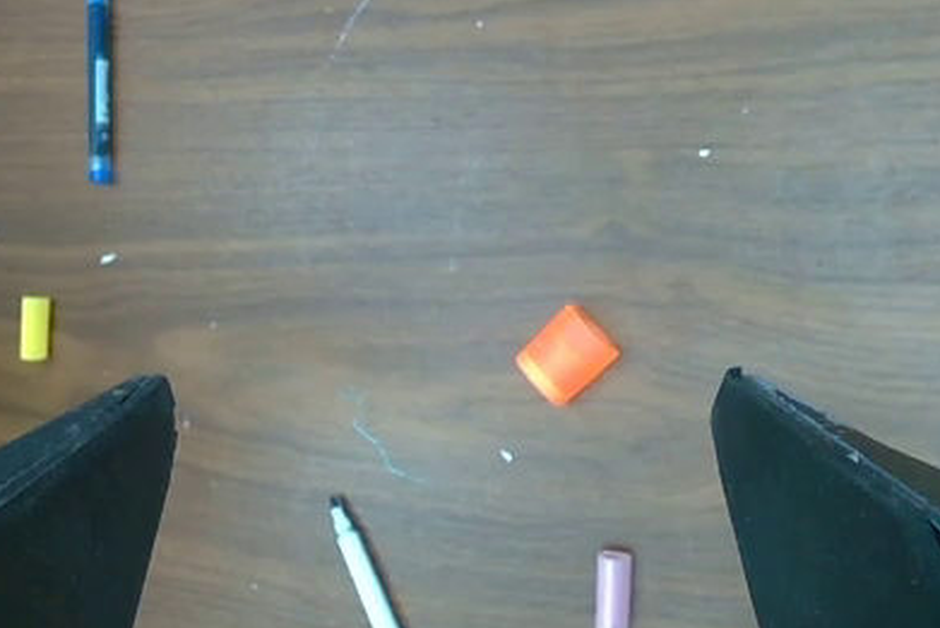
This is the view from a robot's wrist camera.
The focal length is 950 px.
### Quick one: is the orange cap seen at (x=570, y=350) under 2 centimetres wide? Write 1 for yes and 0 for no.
0

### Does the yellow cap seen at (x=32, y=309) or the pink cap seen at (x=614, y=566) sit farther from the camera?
The yellow cap.

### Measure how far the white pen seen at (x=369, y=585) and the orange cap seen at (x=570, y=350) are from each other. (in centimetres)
Around 13.0 centimetres.

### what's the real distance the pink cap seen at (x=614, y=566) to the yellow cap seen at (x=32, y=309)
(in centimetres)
Around 29.5 centimetres.

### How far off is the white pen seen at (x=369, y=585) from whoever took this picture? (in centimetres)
Around 38.7 centimetres.

